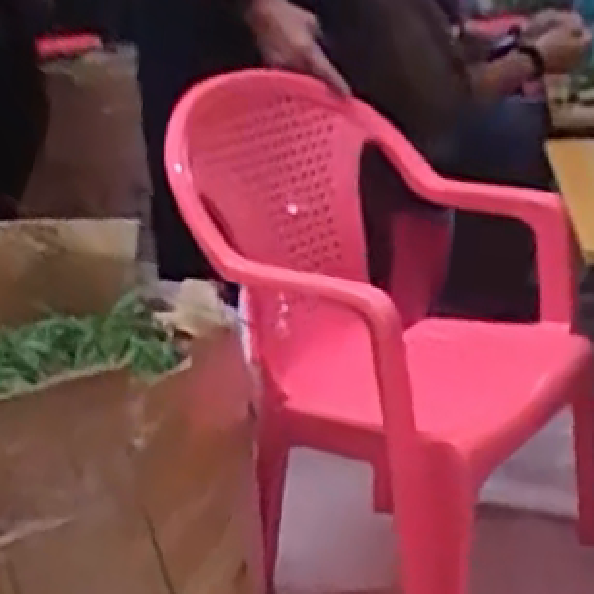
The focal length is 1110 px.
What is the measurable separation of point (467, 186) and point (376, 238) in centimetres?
53.2

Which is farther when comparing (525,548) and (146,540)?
(525,548)

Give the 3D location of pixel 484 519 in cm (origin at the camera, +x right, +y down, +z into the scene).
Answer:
(28.0, 33.2, 162.3)

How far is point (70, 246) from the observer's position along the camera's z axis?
1371 millimetres

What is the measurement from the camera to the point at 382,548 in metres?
1.582

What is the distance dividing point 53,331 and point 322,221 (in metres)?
0.393

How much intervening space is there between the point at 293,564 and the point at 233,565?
1.916ft

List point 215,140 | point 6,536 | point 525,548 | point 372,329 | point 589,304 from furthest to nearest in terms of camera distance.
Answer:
point 589,304 > point 525,548 > point 215,140 > point 372,329 > point 6,536

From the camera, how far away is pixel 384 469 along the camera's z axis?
1.198m

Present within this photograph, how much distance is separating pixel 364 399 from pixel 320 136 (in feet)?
1.305

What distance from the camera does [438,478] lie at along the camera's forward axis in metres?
1.148

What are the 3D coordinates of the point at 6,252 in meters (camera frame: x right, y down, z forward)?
(-0.360, -0.054, 1.432)

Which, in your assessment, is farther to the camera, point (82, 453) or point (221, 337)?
point (221, 337)

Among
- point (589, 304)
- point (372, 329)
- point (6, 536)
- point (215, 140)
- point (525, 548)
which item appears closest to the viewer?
point (6, 536)

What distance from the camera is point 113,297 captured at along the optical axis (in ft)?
4.509

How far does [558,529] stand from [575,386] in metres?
0.344

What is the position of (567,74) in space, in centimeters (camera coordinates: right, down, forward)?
(50.5, -41.4, 206.5)

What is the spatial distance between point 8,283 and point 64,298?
0.274 ft

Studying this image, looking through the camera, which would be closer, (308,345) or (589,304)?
(308,345)

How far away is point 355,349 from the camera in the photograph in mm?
1150

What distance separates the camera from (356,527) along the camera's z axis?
162.2 centimetres

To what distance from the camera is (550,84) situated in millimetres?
2120

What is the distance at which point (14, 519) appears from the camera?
861 millimetres
